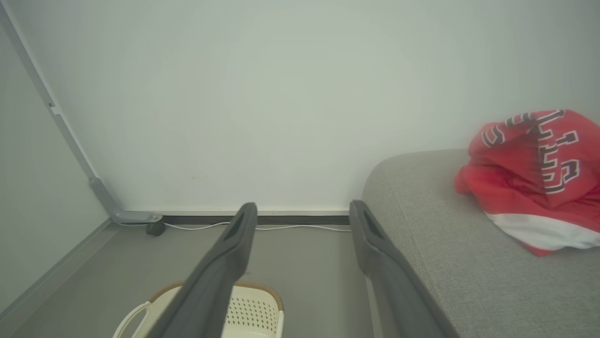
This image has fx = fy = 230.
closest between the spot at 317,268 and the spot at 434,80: spot at 434,80
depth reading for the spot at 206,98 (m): 0.679
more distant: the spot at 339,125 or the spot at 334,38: spot at 339,125
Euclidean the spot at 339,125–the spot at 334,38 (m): 0.218
